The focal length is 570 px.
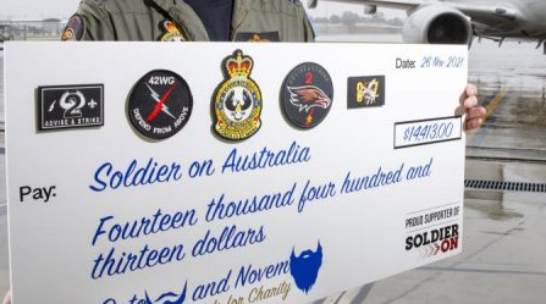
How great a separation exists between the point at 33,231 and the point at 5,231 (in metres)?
3.75

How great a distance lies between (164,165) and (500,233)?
3.39m

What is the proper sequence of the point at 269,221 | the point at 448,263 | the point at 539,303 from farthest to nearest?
the point at 448,263 → the point at 539,303 → the point at 269,221

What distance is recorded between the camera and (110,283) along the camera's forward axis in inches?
60.3

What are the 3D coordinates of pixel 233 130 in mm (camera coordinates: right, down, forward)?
(-104, -62, 1607)

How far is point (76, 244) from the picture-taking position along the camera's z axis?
147 cm

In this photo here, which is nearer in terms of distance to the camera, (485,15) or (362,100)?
(362,100)

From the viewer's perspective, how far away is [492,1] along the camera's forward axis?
14.9 metres

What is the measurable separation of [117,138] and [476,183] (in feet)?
15.7

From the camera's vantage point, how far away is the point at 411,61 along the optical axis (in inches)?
73.9

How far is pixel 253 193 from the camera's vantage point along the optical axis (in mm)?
1676

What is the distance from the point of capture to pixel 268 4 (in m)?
2.07

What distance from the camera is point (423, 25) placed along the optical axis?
12862 mm

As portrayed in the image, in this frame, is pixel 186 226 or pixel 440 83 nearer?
pixel 186 226

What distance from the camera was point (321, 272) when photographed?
181cm

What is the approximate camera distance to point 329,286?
5.96ft

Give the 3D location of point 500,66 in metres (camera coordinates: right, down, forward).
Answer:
(9.62, -3.60, 23.06)

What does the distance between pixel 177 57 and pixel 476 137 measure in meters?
7.16

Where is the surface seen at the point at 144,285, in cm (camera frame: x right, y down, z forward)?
(-32, 34, 158)

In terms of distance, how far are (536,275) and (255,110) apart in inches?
106

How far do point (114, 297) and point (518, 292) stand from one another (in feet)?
8.49

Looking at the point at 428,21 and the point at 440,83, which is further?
the point at 428,21

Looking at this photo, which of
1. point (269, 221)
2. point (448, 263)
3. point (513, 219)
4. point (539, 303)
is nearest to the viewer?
point (269, 221)
